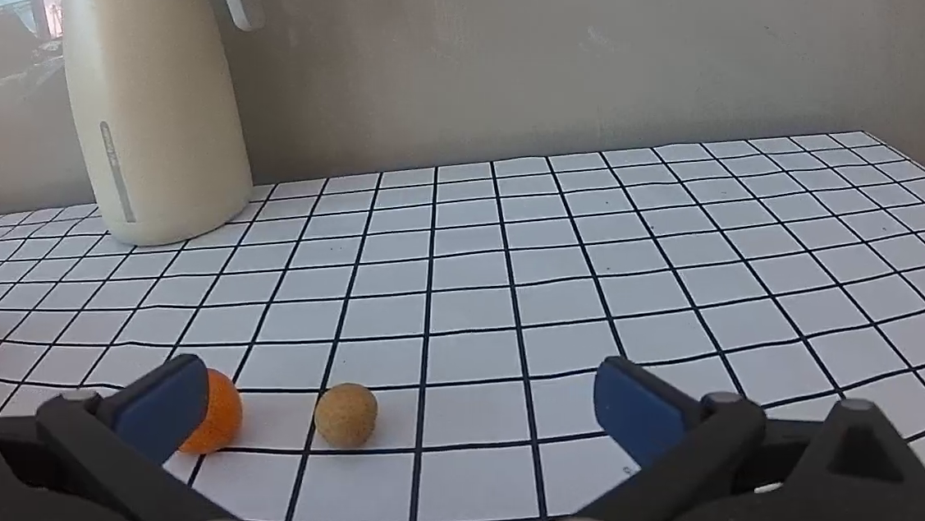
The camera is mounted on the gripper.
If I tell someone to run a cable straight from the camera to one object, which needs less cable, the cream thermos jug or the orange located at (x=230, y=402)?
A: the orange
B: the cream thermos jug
A
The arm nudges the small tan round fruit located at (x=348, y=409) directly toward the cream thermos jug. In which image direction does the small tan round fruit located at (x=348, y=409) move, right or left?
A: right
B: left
B
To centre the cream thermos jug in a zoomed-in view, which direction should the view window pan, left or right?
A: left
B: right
A
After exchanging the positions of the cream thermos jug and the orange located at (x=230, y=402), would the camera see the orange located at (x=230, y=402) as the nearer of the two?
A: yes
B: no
B
